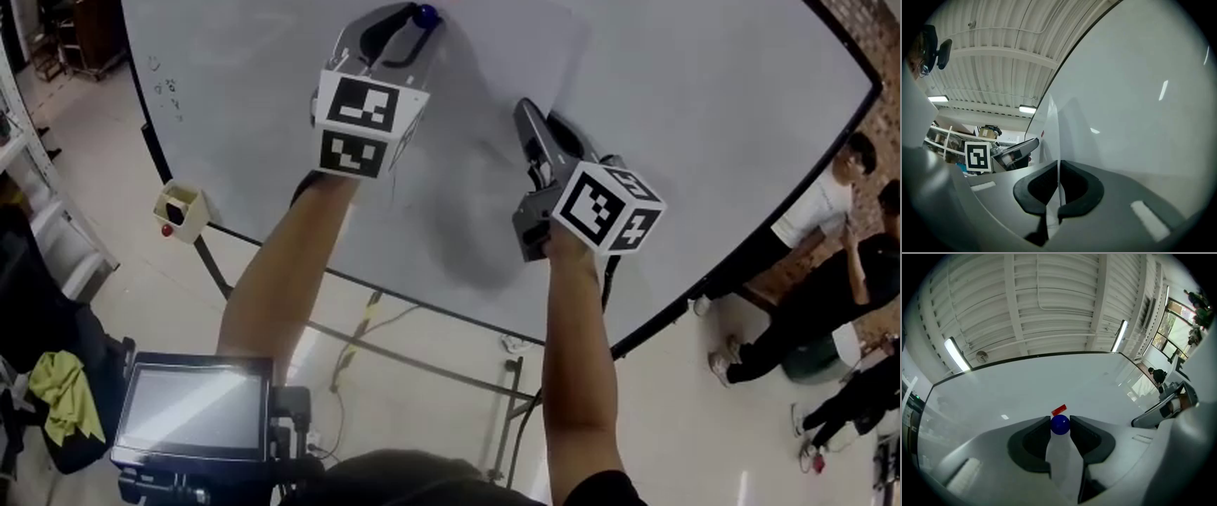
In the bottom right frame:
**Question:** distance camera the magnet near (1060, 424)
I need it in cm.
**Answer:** 8.5 centimeters.

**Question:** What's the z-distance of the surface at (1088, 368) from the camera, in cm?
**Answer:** 23.7 centimeters.

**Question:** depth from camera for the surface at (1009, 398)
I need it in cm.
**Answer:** 15.4 centimeters.

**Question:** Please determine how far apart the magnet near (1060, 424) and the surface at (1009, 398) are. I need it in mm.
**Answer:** 139 millimeters.

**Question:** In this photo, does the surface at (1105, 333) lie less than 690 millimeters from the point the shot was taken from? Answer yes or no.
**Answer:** No.

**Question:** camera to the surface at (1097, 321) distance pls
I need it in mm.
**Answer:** 1179 millimeters.

